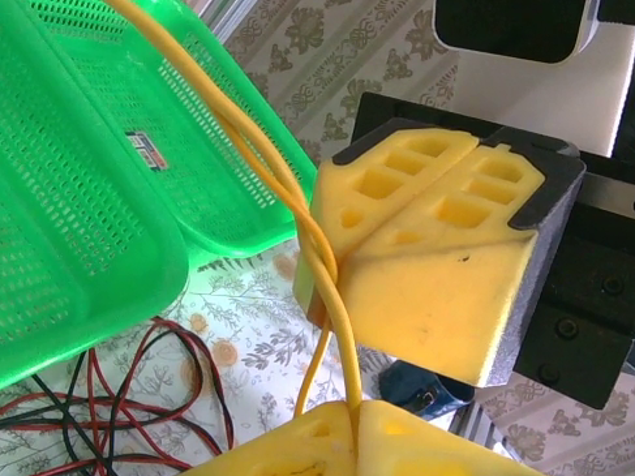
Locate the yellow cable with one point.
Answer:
(260, 146)

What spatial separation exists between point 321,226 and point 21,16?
0.453 metres

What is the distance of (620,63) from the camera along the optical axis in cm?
13.0

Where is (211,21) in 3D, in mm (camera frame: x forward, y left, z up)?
(811, 165, 341)

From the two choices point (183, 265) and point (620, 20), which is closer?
point (620, 20)

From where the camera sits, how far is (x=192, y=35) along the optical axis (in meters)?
0.668

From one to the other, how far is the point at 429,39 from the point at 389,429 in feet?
2.292

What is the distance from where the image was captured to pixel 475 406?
766mm

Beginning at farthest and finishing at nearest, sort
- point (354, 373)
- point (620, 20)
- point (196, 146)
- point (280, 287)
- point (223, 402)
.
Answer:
point (196, 146) → point (280, 287) → point (223, 402) → point (620, 20) → point (354, 373)

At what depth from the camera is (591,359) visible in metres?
0.134

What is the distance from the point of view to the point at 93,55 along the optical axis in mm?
624

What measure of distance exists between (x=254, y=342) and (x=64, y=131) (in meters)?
0.266

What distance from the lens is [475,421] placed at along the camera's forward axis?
74.1 centimetres

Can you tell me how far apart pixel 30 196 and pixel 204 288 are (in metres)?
0.179

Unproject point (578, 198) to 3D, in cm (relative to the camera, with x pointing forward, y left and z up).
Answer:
(13.9, -7.4, 1.1)

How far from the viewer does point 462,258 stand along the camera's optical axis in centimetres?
8.7

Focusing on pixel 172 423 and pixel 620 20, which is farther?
pixel 172 423

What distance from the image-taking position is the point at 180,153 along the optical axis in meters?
0.634
